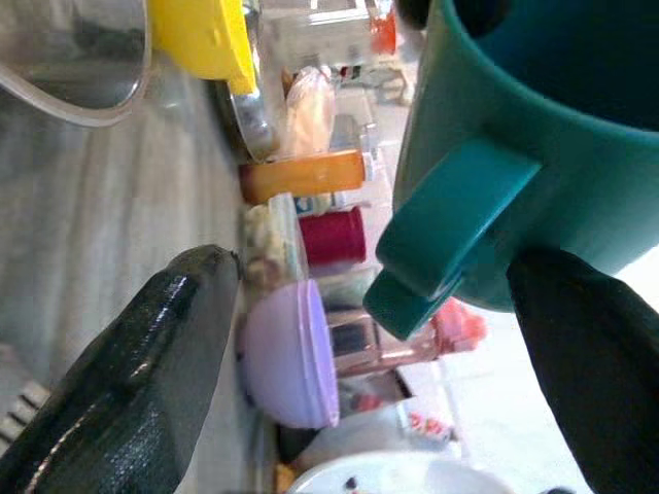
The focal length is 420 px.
[request] Say which is more distant from the camera: the spot at pixel 54,289 or the handle located at 453,232.
[reply] The spot at pixel 54,289.
[request] Taking 20 centimetres as the threshold, is the spot at pixel 383,350 beyond it from the camera? Write 1 for yes and 0 for no.
[reply] 1
[request] Compute the depth of the spot at pixel 43,234 in camera coordinates. A rough figure will do.
[reply] 14 centimetres.
[request] Of the spot at pixel 582,430 and the spot at pixel 115,74, is the latter farther from the camera? Write 1 for yes and 0 for no.
[reply] 1
[request] Verify: the spot at pixel 177,170 has smaller depth from the camera than the spot at pixel 22,272. Write 1 for yes and 0 for no.
[reply] 0
